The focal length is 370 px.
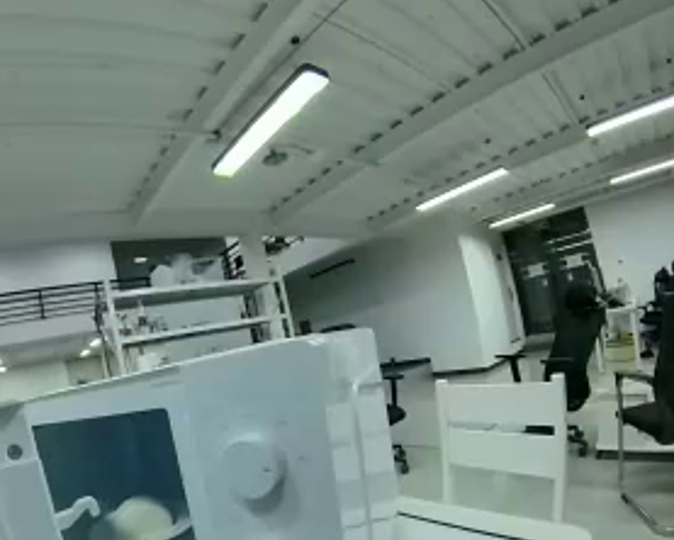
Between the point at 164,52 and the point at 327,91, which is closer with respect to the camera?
the point at 164,52

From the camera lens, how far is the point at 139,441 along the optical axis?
28.5 cm

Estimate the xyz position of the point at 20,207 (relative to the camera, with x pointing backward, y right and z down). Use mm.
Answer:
(-2637, -2762, -778)

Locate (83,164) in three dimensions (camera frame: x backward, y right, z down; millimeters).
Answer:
(-2608, -1952, -1000)

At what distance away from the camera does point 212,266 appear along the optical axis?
3.845m

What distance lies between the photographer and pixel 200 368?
22.2 cm

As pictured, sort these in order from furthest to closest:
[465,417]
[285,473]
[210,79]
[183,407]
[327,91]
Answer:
[327,91] > [210,79] > [465,417] > [183,407] > [285,473]

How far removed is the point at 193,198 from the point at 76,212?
4.132ft

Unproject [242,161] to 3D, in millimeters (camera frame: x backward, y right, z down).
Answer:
(-2866, -684, -855)

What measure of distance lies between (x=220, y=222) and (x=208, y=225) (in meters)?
0.168

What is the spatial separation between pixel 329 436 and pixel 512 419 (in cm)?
84.8

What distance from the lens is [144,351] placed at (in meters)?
3.131

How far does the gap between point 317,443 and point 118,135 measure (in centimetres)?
304.2

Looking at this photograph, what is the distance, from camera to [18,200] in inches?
99.93

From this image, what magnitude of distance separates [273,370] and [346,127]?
3693 millimetres

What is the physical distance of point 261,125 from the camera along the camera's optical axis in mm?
2491

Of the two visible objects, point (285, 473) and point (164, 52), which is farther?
point (164, 52)

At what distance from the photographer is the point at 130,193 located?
332.6 centimetres

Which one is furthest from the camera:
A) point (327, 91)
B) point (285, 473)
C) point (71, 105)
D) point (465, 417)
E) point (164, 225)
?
point (164, 225)

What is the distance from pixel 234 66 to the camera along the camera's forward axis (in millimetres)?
2279

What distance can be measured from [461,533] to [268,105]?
245.3 cm

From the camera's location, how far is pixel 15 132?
1.901m

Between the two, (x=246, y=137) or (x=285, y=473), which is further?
(x=246, y=137)
